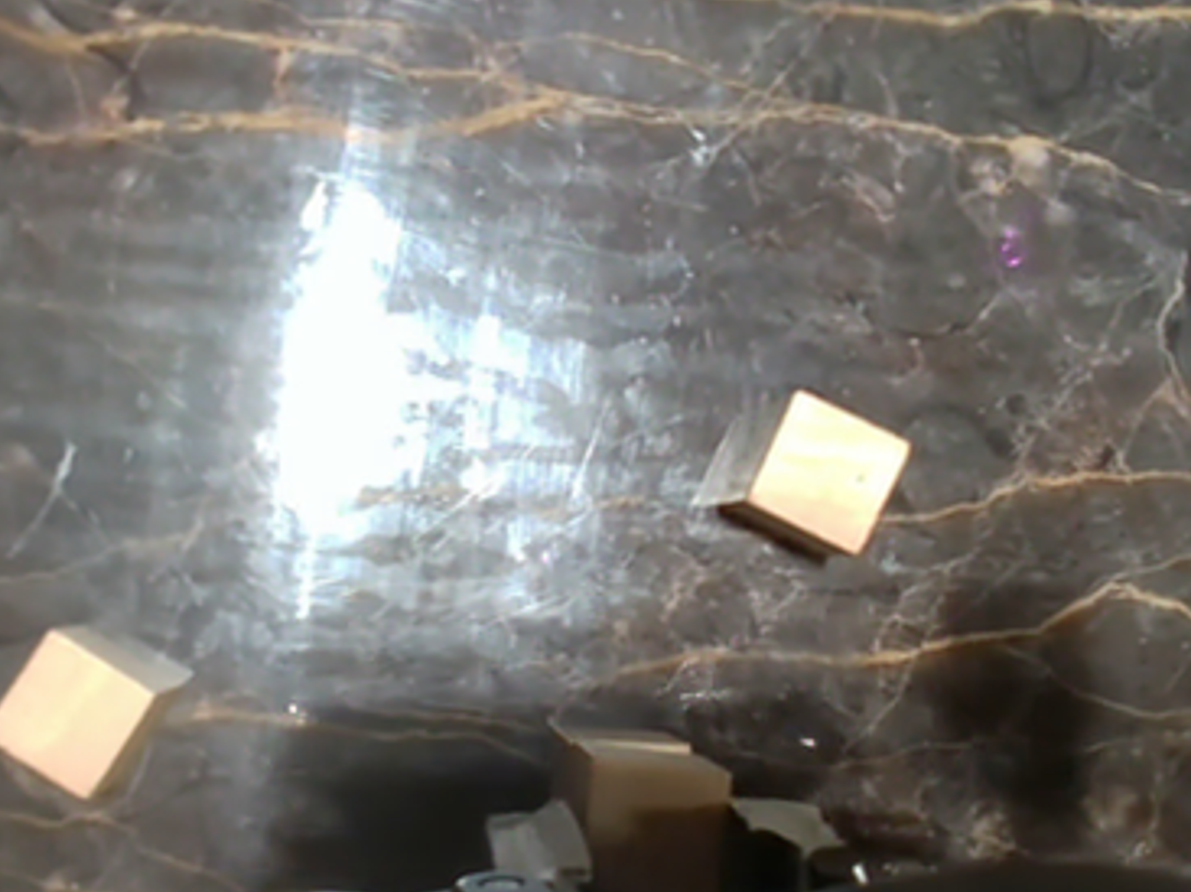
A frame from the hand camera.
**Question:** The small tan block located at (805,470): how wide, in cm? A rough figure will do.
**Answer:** 2 centimeters.

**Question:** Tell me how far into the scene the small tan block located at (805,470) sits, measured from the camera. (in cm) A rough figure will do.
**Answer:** 23 centimeters.

